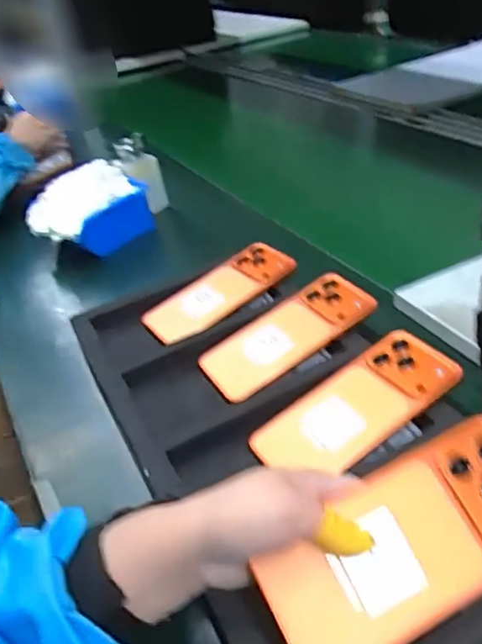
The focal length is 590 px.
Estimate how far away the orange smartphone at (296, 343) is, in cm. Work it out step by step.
Opposite edges: (213, 386), (361, 288)
Physical span parallel to the image plane ≈ 16.5 cm
Span in the image = sqrt((361 - 213)^2 + (386 - 288)^2) = 178 px
Depth = focal length * physical span / span in the image = 590 * 16.5 / 178 = 54.7 cm
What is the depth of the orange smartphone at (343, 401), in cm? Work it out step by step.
Opposite edges: (273, 467), (436, 349)
Physical span parallel to the image plane ≈ 15.7 cm
Span in the image = sqrt((436 - 273)^2 + (467 - 349)^2) = 201 px
Depth = focal length * physical span / span in the image = 590 * 15.7 / 201 = 46.1 cm
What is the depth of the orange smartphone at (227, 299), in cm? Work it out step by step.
Opposite edges: (153, 336), (282, 252)
Physical span parallel to the image plane ≈ 16.3 cm
Span in the image = sqrt((282 - 153)^2 + (336 - 252)^2) = 154 px
Depth = focal length * physical span / span in the image = 590 * 16.3 / 154 = 62.4 cm
